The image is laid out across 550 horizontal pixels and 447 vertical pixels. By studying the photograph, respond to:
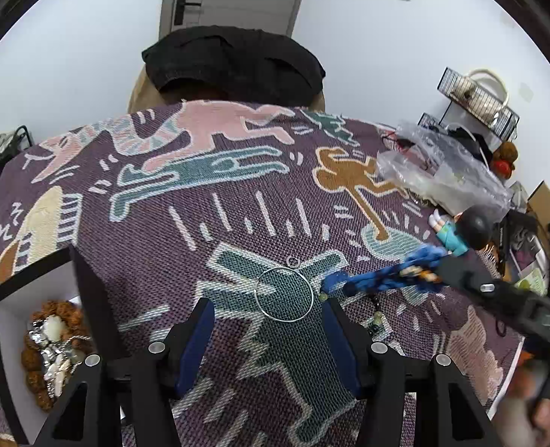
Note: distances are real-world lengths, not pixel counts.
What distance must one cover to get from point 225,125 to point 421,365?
1.239ft

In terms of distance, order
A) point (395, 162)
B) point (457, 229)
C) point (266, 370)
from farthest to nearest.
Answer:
point (395, 162) > point (457, 229) > point (266, 370)

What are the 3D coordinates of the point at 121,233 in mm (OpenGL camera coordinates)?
(-146, -7, -186)

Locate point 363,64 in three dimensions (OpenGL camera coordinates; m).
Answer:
(0.430, 0.777, -0.871)

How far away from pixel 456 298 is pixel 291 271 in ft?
0.744

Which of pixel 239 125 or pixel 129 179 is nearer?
pixel 129 179

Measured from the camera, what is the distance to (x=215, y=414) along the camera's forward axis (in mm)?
112

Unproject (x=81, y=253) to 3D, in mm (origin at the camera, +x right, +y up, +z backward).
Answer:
(-182, -24, -160)

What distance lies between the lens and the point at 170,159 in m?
0.268

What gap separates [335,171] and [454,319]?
25.9 cm

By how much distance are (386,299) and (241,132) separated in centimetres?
30.8

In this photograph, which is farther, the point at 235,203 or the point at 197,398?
the point at 235,203

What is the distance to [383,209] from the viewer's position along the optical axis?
0.970ft

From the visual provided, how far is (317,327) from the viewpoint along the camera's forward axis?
0.172 meters

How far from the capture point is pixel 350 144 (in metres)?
0.408

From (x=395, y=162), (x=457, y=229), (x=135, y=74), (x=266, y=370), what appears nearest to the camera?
(x=266, y=370)

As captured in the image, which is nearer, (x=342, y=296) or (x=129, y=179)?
(x=342, y=296)

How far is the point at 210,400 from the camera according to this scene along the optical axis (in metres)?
0.118

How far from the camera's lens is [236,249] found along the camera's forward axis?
0.203 m

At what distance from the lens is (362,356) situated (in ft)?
0.224

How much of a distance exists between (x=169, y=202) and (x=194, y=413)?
195 mm

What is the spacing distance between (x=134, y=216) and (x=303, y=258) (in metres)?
0.172

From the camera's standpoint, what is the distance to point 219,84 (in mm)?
478
